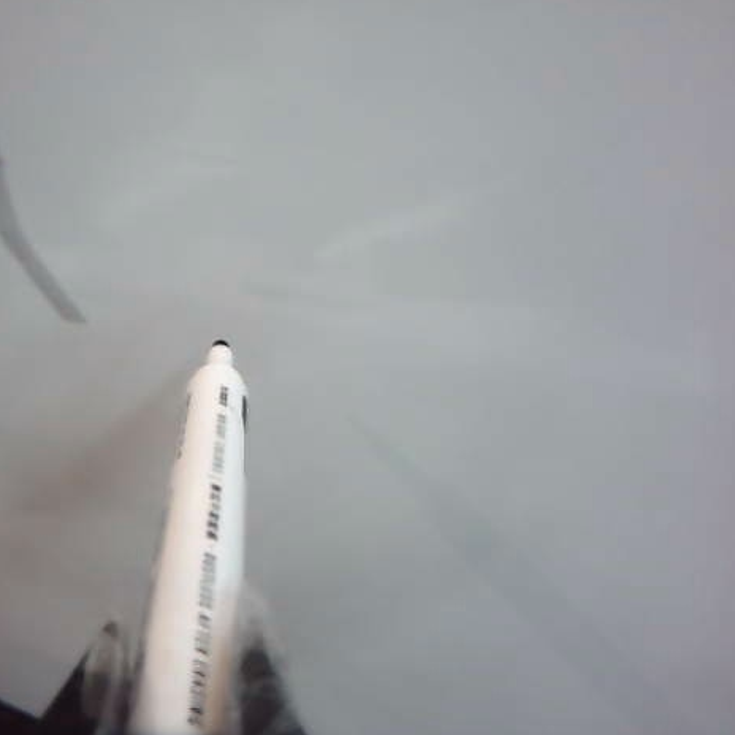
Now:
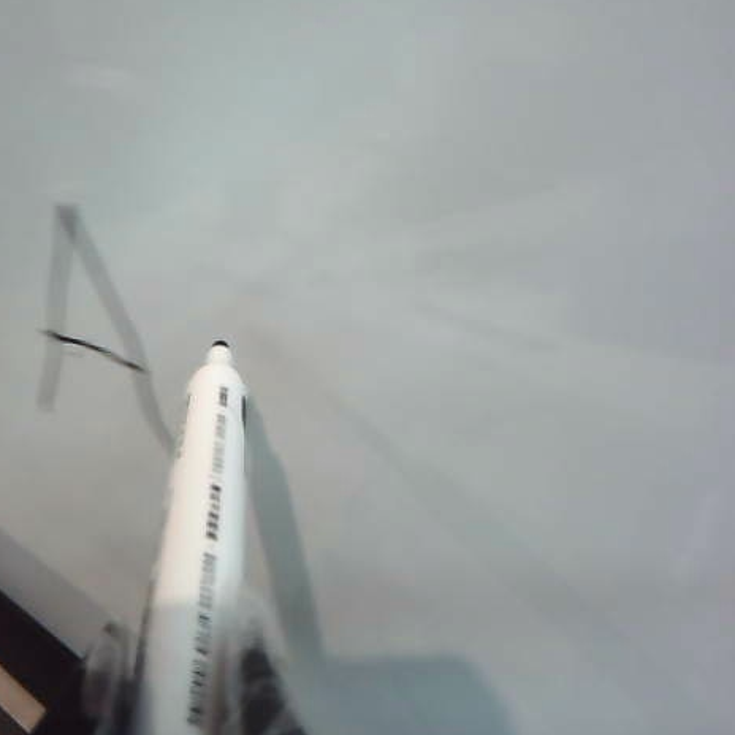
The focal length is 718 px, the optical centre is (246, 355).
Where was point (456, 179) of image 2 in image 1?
out of view
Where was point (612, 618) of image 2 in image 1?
[522, 241]
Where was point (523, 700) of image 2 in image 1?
[440, 404]
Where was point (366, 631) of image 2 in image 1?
[269, 404]
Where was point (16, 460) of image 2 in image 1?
out of view
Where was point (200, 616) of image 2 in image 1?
moved
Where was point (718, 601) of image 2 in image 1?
[621, 164]
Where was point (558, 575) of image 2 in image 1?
[466, 214]
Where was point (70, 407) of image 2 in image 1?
out of view
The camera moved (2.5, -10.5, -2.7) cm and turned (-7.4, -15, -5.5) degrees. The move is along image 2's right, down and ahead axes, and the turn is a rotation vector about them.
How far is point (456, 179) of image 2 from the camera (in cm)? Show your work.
Same point in image 1: out of view, so can't triangulate
Depth by eye ≈ 15.2 cm
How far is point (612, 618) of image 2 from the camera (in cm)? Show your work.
Same point in image 1: (522, 241)
Lens distortion: small
Corrected for the turn = (522, 241) rotated by (7.4, 15, 5.5) degrees = (799, 159)
Shift in y = 159 − 618 = -459 px
Pixels from centre = 159 − 355 = -196 px
Depth = (focal length × move down − pixels from centre × move ahead) / shift = (718 × (-10.5) − (-196) × (-2.7)) / (-459) = (-7539 − 529.2) / (-459) = -8068.2 / (-459) = 17.6 cm
